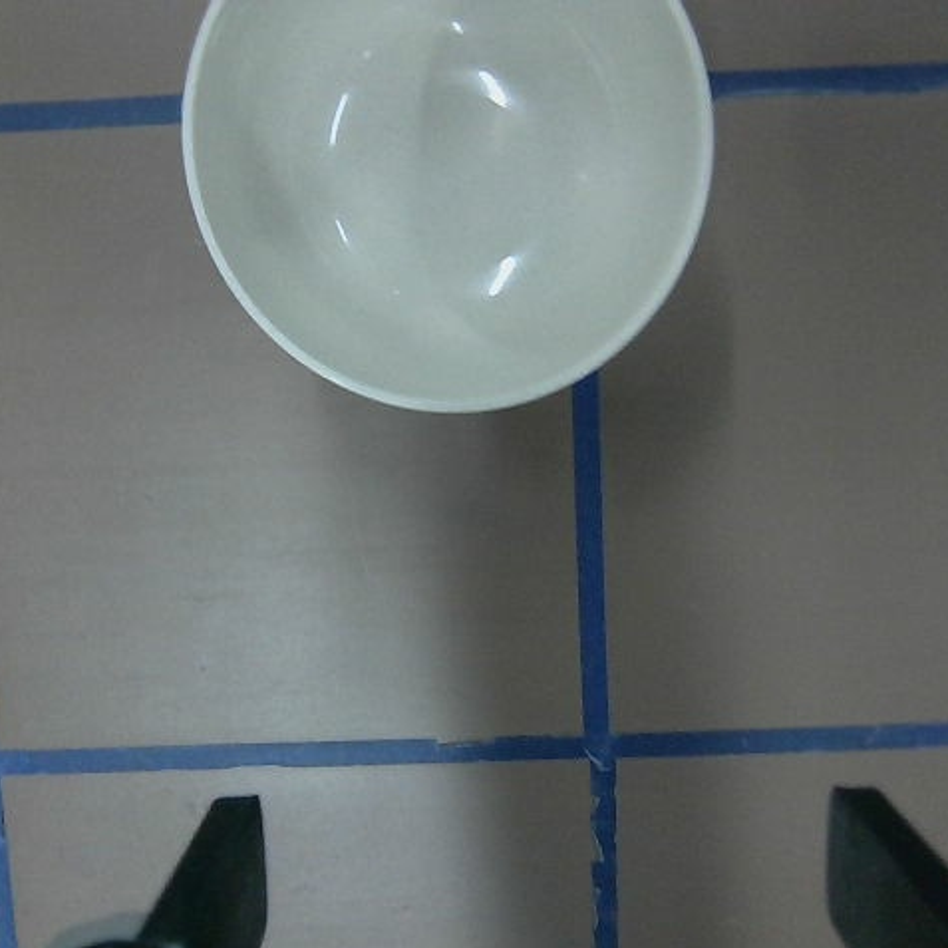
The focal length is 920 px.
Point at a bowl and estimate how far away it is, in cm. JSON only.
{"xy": [448, 193], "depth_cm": 32.2}
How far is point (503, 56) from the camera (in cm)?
31.2
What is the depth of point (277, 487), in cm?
34.5
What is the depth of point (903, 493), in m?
0.343
